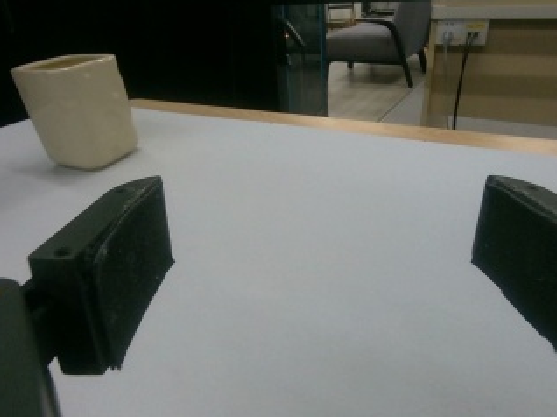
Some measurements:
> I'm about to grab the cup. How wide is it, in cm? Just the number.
10.1
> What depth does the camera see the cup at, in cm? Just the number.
37.8
